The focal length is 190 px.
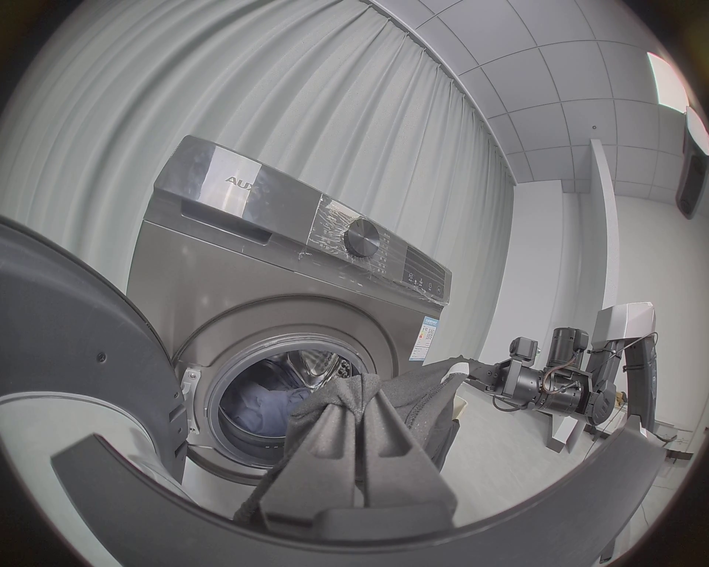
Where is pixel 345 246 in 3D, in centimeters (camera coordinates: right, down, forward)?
(-1.4, -5.5, 28.9)

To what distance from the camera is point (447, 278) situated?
45.6 centimetres

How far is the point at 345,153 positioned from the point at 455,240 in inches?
40.96

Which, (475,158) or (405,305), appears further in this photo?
(475,158)

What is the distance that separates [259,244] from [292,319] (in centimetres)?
12.2

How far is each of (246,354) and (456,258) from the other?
5.069 feet

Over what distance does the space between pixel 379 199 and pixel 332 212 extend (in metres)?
0.77

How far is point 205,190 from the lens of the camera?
18.1 centimetres

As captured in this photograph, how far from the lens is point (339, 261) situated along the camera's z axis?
11.46 inches

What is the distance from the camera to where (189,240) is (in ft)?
0.62

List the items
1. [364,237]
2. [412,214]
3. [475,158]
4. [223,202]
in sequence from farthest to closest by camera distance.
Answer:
[475,158] > [412,214] > [364,237] > [223,202]

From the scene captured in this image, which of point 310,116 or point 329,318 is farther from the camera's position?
point 310,116

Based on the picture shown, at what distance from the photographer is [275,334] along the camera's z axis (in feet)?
0.90

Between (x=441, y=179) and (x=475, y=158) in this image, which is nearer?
(x=441, y=179)

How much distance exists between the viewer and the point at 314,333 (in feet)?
1.01

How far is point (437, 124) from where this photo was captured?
115.6cm

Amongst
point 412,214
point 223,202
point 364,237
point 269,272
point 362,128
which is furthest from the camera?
point 412,214

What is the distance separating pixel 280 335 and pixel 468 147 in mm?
2143

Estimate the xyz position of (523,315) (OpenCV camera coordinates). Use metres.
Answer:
(2.075, 0.403, 1.872)

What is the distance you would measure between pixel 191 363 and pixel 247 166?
286 millimetres

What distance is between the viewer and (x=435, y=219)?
47.53 inches

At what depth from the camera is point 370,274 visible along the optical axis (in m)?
0.32

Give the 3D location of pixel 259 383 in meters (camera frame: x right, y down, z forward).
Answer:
(-0.305, 0.323, 0.531)
